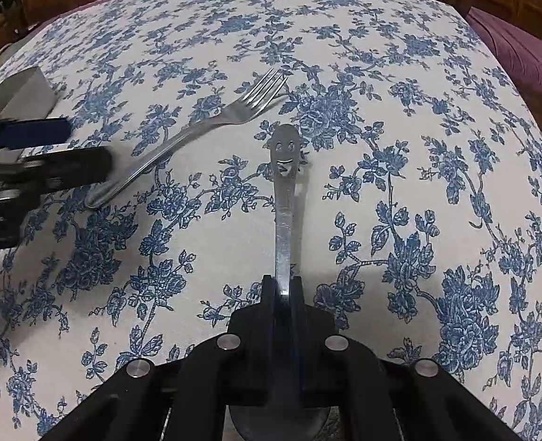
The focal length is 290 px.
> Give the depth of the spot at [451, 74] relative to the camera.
Roughly 24.0 cm from the viewpoint.
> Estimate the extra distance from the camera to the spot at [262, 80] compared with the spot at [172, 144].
Something like 3.5 cm.
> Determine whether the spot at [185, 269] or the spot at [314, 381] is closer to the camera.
That's the spot at [314, 381].
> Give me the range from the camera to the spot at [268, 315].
Approximately 9.3 cm.
